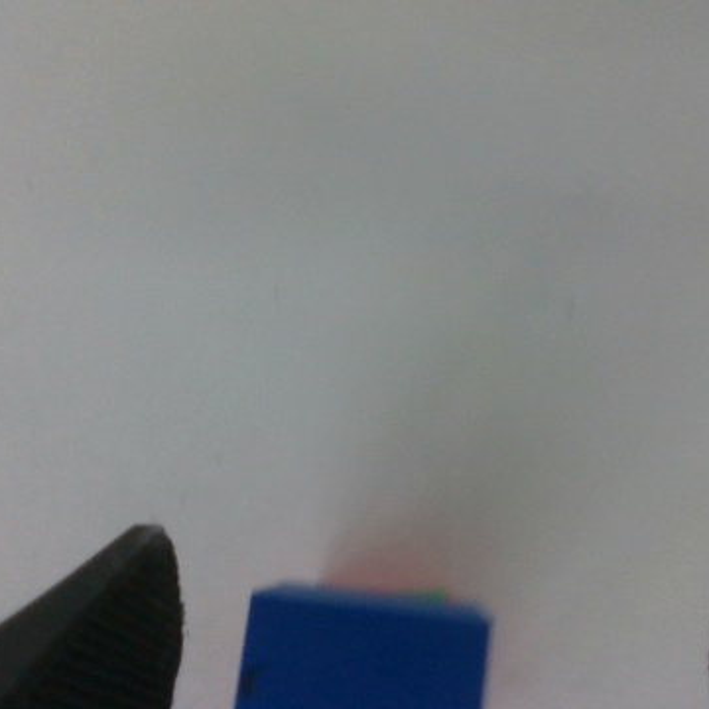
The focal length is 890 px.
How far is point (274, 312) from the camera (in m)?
0.343
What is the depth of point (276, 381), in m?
0.336
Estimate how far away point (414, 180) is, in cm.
35.8
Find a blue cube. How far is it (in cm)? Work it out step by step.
Position in the image: (365, 644)
Endpoints: (243, 646), (489, 646)
Span in the image = 489 − 243 = 246 px
Physical span ≈ 5.7 cm
Depth = focal length × physical span ÷ span in the image = 890 × 5.7 ÷ 246 = 20.6 cm
